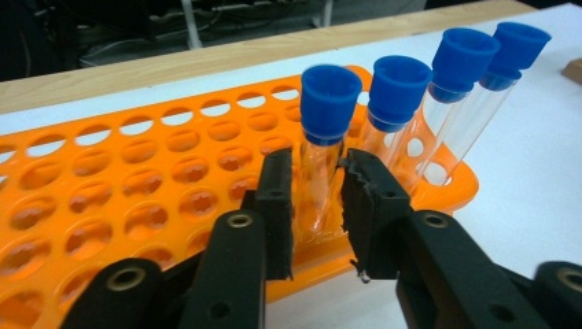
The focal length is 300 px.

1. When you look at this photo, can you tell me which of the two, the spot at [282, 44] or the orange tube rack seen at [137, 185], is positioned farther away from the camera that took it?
The spot at [282, 44]
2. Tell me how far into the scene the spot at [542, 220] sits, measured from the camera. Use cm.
About 18.7 cm
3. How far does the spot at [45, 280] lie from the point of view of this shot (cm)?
About 11.0 cm
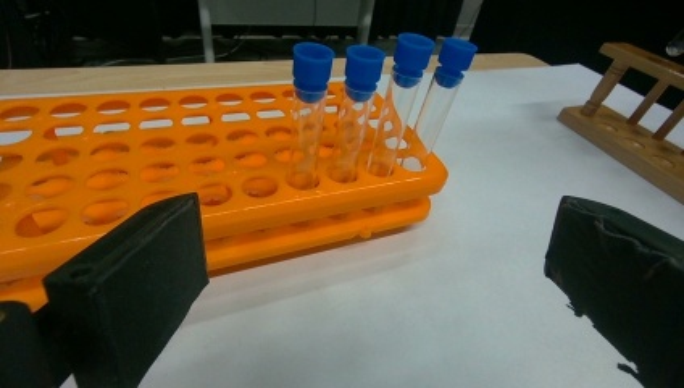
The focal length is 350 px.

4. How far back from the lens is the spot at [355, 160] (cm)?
About 18.1 cm
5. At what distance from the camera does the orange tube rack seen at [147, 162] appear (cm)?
About 17.7 cm
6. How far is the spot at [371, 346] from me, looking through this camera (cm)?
About 17.1 cm
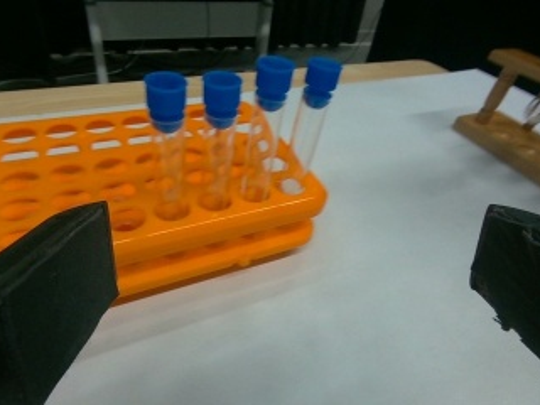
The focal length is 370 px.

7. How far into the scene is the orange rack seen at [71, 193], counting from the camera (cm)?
About 18.3 cm
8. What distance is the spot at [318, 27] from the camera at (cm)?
About 235.7 cm
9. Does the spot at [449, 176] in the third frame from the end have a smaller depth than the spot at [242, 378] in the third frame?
Yep
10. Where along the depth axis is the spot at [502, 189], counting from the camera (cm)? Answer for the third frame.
About 32.7 cm
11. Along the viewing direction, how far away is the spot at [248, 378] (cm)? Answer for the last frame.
About 17.1 cm
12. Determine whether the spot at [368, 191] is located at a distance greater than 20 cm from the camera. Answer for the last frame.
Yep
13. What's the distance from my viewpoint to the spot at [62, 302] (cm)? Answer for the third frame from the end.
About 10.6 cm
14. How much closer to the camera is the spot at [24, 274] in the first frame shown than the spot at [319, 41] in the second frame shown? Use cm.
199.9 cm
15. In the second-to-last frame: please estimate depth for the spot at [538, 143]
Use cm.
About 34.7 cm
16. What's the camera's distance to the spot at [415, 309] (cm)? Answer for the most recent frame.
About 21.6 cm
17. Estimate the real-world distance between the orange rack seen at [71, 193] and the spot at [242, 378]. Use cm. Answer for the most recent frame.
About 12.5 cm
